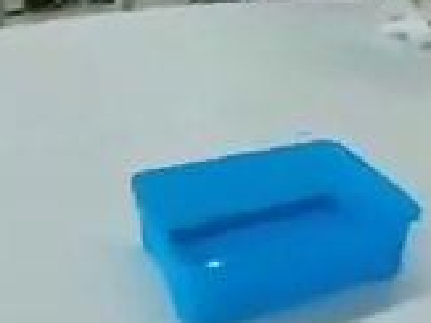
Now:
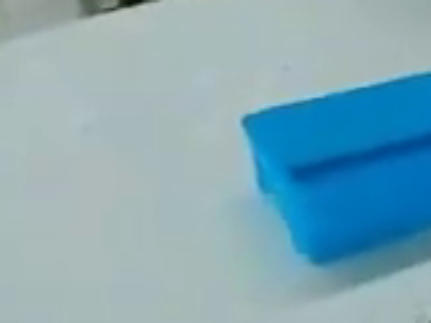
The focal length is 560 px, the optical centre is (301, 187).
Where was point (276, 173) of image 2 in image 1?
[160, 236]
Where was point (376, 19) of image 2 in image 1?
[276, 64]
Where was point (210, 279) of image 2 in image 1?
out of view
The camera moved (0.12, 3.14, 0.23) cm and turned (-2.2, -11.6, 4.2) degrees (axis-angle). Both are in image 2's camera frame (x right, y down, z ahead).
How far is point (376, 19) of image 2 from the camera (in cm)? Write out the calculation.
In image 1: (276, 64)
Lens distortion: too large to triangulate
Estimated depth: about 75.7 cm
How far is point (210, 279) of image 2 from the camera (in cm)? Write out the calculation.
In image 1: out of view, so can't triangulate
Estimated depth: about 32.9 cm
